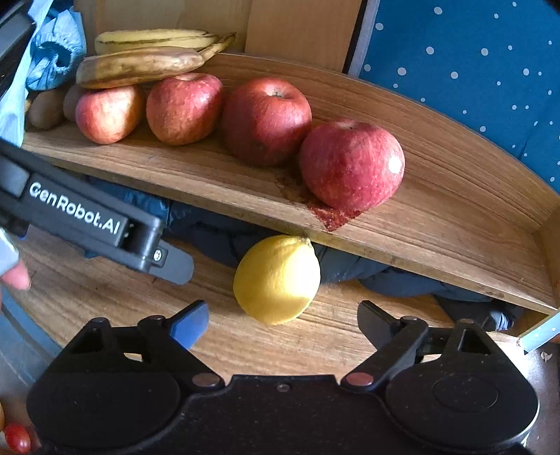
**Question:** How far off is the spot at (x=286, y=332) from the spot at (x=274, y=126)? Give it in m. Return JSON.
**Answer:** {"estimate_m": 0.143}

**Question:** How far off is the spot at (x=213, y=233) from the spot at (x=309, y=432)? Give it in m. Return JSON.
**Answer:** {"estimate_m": 0.173}

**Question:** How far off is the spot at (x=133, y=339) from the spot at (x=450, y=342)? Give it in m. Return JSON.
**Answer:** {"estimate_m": 0.106}

